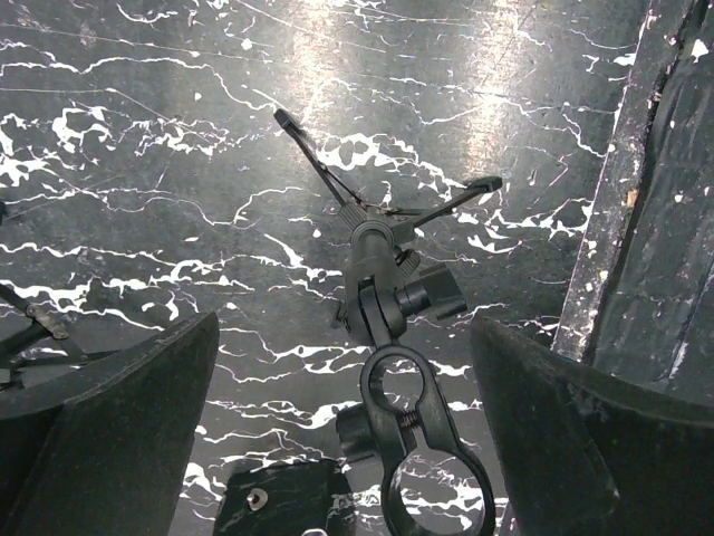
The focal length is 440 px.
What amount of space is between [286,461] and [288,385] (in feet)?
0.255

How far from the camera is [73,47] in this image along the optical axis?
0.971 feet

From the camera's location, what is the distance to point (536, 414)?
9.8 cm

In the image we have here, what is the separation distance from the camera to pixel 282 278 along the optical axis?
1.112 ft

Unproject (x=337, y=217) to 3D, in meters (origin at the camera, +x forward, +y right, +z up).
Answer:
(0.323, -0.008, 0.040)

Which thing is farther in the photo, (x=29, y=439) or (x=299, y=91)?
(x=299, y=91)

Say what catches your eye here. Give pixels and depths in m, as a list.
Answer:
- tripod stand (374, 240): 0.204 m

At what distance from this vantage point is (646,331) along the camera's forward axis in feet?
1.130

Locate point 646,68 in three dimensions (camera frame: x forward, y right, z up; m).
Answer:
(0.295, 0.204, 0.139)

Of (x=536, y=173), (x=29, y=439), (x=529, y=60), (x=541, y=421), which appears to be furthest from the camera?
(x=536, y=173)

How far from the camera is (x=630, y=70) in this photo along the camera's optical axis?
0.288 m

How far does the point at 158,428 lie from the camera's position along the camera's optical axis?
4.04 inches

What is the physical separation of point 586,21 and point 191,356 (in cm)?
31.5

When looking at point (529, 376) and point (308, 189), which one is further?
point (308, 189)

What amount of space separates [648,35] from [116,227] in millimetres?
399

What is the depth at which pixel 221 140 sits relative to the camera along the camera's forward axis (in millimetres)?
311

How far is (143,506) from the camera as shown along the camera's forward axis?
9.5 centimetres

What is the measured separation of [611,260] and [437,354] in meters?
0.152
